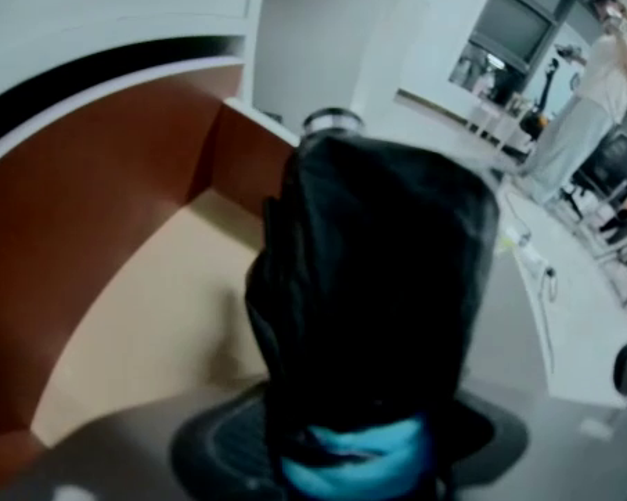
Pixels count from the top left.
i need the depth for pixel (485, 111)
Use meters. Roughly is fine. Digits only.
1.69
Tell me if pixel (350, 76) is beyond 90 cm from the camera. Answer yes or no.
No
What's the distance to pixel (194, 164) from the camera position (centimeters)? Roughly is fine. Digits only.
17
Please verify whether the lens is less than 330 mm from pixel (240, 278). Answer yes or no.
Yes
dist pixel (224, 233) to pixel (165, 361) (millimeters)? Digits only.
120
